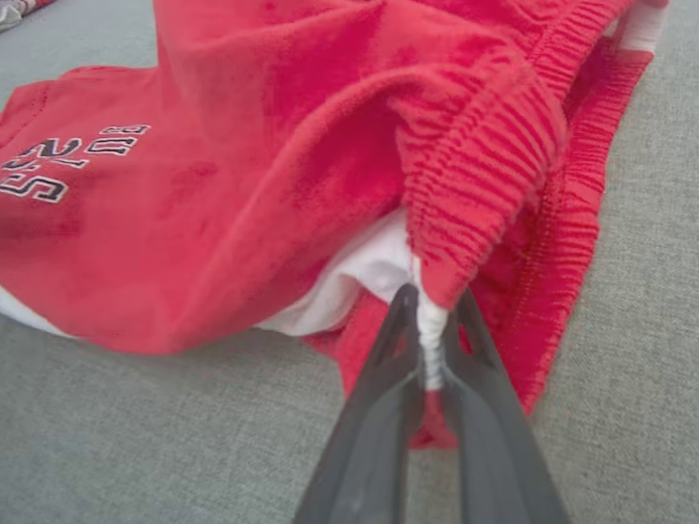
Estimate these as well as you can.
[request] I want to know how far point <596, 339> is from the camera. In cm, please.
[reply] Approx. 12.3 cm.
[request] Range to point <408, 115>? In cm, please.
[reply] Approx. 10.8 cm.
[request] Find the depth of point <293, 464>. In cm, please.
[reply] Approx. 13.4 cm.
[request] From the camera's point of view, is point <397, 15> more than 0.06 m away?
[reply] Yes.
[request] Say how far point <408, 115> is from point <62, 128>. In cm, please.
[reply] Approx. 21.5 cm.
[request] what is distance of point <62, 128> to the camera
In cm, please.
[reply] Approx. 26.0 cm.
